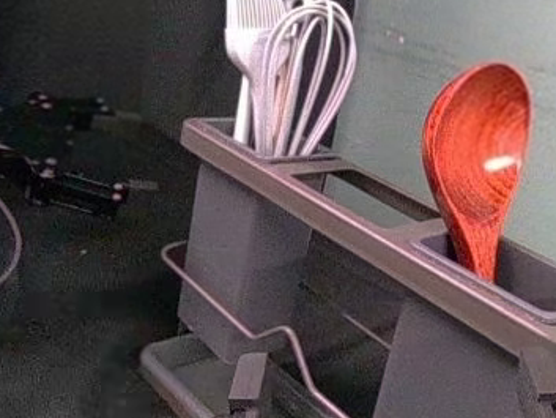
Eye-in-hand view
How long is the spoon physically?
2.9 inches.
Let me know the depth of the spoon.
10.3 inches.
